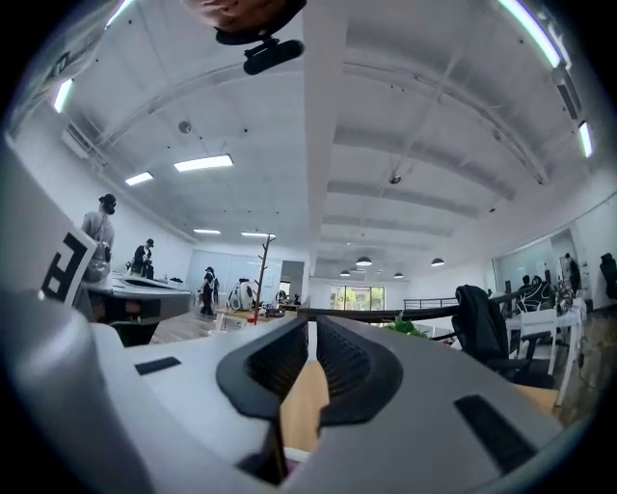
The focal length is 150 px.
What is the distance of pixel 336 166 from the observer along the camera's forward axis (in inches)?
111.10

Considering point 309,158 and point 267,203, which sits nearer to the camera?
point 309,158

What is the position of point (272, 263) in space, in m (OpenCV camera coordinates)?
(-1.447, 0.717, 5.271)

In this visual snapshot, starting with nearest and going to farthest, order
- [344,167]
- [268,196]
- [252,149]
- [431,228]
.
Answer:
[252,149] < [344,167] < [268,196] < [431,228]

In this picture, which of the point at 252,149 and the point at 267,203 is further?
the point at 267,203

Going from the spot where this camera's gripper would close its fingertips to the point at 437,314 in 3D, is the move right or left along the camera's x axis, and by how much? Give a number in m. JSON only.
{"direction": "right", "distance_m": 0.924}

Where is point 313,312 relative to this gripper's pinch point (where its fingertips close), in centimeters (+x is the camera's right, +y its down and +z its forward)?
(2.2, 35.7, 73.0)

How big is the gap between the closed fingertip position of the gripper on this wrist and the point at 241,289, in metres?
2.093

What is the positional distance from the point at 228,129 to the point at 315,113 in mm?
2296

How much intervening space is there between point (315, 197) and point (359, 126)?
5.156ft

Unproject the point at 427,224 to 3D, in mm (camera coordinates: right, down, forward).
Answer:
(4058, -708, 4286)

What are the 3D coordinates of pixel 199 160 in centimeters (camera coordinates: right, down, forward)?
(-171.0, -127.9, 171.3)

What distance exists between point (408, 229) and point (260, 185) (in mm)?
4887

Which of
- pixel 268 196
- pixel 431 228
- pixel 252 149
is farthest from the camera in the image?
pixel 431 228

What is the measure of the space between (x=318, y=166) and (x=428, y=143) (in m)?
2.403

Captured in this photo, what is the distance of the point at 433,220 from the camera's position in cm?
402.0

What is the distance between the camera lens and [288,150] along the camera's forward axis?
2450 millimetres

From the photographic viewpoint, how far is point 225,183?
3.320 m

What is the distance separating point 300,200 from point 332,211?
3.545 ft

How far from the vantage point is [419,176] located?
2.660 metres

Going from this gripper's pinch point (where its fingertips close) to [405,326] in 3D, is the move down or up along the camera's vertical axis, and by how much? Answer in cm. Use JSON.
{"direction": "down", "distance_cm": 31.3}

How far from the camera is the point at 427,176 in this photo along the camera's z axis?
260.7 cm

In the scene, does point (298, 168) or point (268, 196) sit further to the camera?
point (268, 196)

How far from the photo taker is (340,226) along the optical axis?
4.734 meters

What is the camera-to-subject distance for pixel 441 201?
3.212 m

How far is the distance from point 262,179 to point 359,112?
8.035 ft

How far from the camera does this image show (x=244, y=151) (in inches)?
97.34
